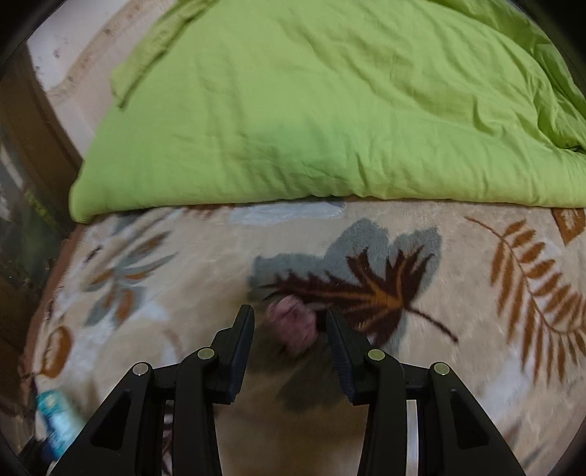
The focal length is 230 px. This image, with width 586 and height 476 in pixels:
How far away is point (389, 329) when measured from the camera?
12.3 cm

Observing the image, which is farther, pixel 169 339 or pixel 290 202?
pixel 290 202

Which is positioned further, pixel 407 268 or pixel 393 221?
pixel 393 221

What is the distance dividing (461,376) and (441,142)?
0.188 metres

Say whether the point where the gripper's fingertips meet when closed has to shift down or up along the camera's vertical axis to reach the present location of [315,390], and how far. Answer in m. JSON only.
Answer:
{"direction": "down", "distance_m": 0.043}

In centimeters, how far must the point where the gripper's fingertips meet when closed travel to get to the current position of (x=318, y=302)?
2.7

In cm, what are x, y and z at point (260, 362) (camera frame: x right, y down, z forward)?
(-1.8, 7.0, 13.2)

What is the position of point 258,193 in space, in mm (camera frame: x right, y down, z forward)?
(-30, -58, 211)

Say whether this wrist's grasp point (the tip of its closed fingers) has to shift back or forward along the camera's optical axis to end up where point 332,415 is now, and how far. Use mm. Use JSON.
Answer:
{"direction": "back", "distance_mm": 28}

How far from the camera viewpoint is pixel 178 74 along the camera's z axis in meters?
0.191

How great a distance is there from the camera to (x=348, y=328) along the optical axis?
9.6 centimetres

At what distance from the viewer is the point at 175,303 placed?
0.567 ft

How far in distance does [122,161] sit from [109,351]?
0.833 feet

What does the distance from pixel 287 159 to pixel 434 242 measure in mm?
139

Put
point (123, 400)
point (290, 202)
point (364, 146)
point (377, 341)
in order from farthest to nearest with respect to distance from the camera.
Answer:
1. point (290, 202)
2. point (364, 146)
3. point (377, 341)
4. point (123, 400)

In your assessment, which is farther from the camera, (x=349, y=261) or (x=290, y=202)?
(x=290, y=202)

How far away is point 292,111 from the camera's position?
0.582 ft

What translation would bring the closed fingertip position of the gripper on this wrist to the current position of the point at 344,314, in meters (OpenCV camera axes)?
(0.034, 0.003, 0.009)

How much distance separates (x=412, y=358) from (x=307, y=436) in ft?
0.250

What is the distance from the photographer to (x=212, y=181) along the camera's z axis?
0.216 meters

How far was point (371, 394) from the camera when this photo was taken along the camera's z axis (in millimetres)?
63

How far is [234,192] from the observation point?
0.710 feet

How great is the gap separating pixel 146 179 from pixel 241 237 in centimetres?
16.4

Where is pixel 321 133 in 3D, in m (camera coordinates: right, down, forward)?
(0.028, -0.103, 0.174)

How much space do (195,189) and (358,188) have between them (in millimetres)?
169

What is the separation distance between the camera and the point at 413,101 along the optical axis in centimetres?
16.5

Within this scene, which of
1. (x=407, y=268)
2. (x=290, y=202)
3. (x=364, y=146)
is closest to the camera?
(x=407, y=268)
